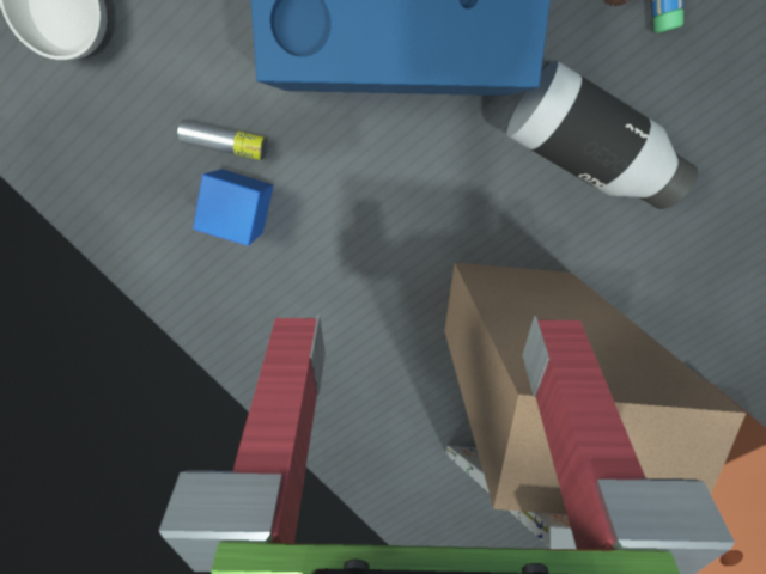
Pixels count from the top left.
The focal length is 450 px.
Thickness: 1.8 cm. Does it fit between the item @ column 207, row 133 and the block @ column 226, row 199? no
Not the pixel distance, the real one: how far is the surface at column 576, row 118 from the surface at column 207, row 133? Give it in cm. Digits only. 20.9
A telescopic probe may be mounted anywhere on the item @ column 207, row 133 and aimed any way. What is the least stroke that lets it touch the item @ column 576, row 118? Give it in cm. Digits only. 14.6
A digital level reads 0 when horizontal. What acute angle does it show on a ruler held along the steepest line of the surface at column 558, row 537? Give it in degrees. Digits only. 32
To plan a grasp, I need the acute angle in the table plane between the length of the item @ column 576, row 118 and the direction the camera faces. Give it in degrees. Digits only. 64
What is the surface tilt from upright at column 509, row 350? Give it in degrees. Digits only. 0
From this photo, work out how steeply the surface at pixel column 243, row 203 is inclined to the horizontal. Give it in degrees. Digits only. 0
